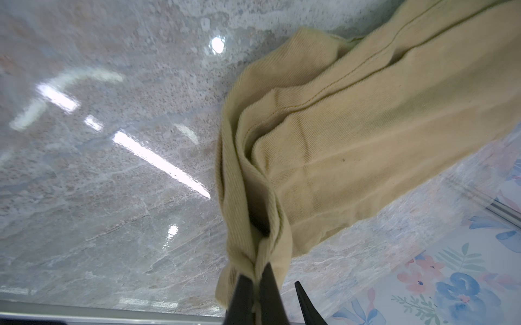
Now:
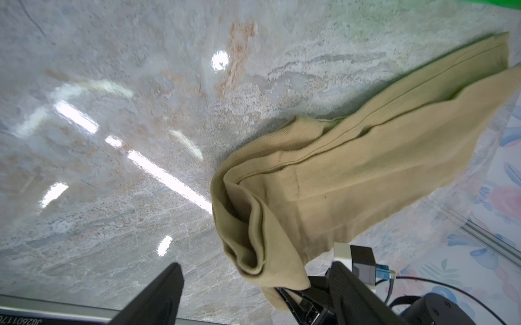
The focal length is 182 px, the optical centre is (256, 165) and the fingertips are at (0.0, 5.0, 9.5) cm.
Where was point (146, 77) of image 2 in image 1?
out of view
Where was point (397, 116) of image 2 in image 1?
[445, 30]
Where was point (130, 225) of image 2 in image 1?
[55, 196]
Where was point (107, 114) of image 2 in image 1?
out of view
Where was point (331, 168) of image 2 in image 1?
[351, 116]
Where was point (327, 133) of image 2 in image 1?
[344, 57]
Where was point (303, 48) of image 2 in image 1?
out of view
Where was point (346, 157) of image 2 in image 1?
[372, 99]
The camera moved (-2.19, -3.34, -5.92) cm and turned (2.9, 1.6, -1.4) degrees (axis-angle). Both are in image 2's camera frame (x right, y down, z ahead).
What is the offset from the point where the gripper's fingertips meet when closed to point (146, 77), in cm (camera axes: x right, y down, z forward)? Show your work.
Match in image 1: out of view, so can't triangulate
Depth by eye ≈ 13.1 cm
Right of the camera ≈ -7.9 cm
Down from the camera ≈ -6.0 cm
From the fingertips = (right, down, depth) − fingertips = (-7.9, -6.0, 13.1) − (0.0, 5.0, 9.5) = (-7.9, -11.0, 3.6) cm
Between the fingers? no
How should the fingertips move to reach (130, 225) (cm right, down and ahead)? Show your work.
Match in image 1: (55, 196)
Lens distortion: small
Without the rotation = (55, 196) rotated by (-2.9, -1.6, 1.4) degrees = (40, 202)
Disparity in x = 40 − 130 = -90 px
Pixels from centre = 40 − 256 = -216 px
Depth = (focal length × move right − pixels from centre × move ahead) / disparity = (182 × (-2.19) − (-216) × (-5.92)) / (-90) = (-398.58 − 1278.72) / (-90) = -1677.3 / (-90) = 18.6 cm
Right of the camera ≈ -12.8 cm
Down from the camera ≈ 5.8 cm
From the fingertips = (right, down, depth) − fingertips = (-12.8, 5.8, 18.6) − (0.0, 5.0, 9.5) = (-12.8, 0.8, 9.1) cm
Between the fingers? no
